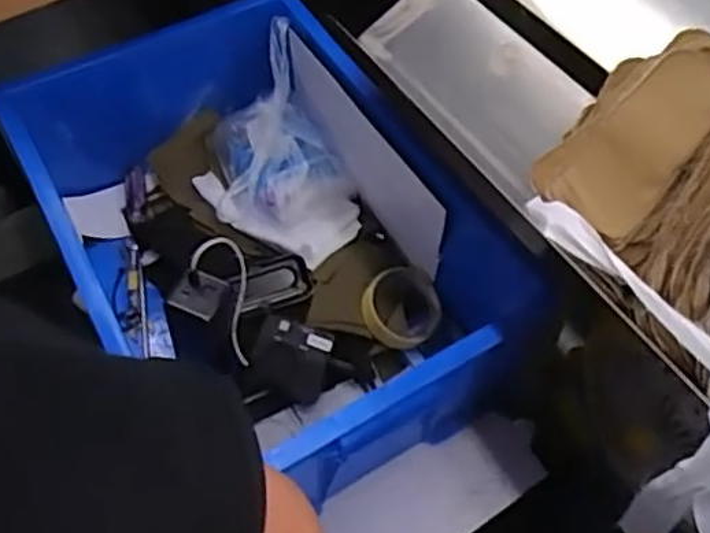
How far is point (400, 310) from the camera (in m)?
0.800
